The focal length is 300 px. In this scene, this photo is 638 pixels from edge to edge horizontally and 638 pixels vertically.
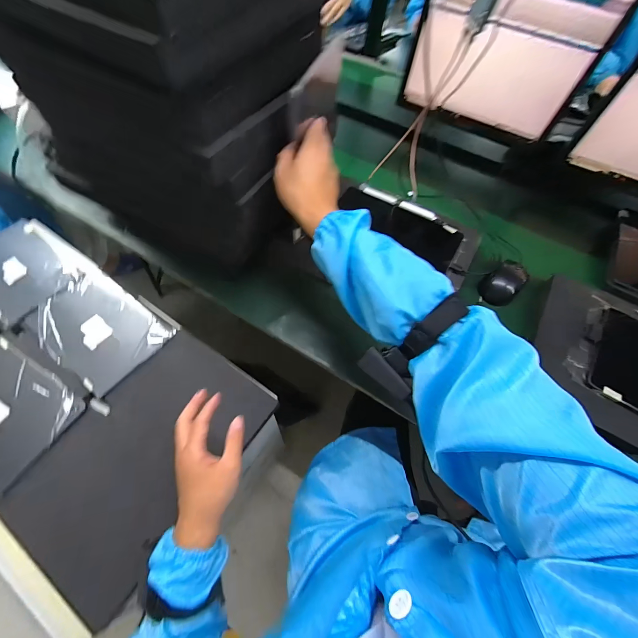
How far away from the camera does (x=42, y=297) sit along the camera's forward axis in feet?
2.018

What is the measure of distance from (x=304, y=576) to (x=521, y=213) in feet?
2.960

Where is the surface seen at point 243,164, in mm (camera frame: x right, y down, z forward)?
(-98, -200, 395)

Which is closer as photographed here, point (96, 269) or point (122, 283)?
point (96, 269)

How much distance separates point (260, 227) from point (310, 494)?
51.4cm

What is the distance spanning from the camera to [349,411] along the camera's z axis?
2.247 ft

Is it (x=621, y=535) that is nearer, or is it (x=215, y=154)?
(x=621, y=535)

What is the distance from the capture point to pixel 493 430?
239 millimetres

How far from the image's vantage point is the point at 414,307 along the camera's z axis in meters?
0.311

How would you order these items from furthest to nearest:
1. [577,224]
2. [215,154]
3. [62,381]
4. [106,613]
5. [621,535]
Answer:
[577,224] → [62,381] → [106,613] → [215,154] → [621,535]

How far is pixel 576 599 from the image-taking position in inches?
6.64

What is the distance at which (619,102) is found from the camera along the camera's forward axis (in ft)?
1.893

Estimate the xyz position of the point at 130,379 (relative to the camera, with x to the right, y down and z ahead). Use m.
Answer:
(-0.352, 0.115, 0.555)

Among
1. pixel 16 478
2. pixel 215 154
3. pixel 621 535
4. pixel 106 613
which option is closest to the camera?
pixel 621 535

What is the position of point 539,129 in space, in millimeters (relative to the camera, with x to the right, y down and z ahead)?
(490, -420, 685)

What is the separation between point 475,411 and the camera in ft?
0.831

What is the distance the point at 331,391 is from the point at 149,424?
28.62 inches

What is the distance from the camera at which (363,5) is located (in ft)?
3.763

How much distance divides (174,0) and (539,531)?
1.590 ft

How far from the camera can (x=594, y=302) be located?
21.28 inches

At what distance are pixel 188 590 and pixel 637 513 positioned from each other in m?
0.399

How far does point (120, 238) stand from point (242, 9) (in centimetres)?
46.6

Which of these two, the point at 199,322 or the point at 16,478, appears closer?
the point at 16,478
